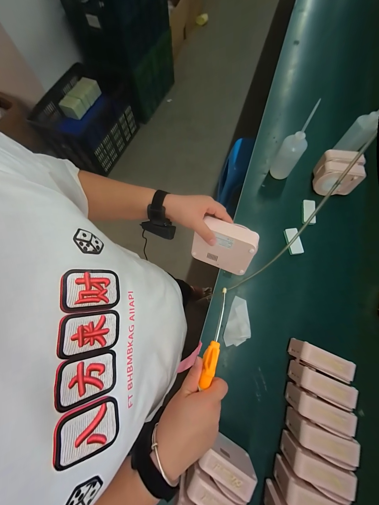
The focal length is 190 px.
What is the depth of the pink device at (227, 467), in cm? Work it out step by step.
Opposite edges: (200, 458), (251, 497)
Real size: about 15.4 cm
Apparent size = sqrt((251 - 200)^2 + (497 - 458)^2) = 64 px
Distance = focal length * real size / apparent size = 190 * 15.4 / 64 = 45.7 cm
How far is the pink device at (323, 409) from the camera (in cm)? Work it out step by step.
Opposite edges: (285, 394), (356, 430)
Real size: about 20.1 cm
Apparent size = sqrt((356 - 285)^2 + (430 - 394)^2) = 80 px
Distance = focal length * real size / apparent size = 190 * 20.1 / 80 = 47.7 cm
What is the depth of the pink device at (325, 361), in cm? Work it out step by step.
Opposite edges: (288, 345), (354, 375)
Real size: about 19.4 cm
Apparent size = sqrt((354 - 288)^2 + (375 - 345)^2) = 72 px
Distance = focal length * real size / apparent size = 190 * 19.4 / 72 = 51.2 cm
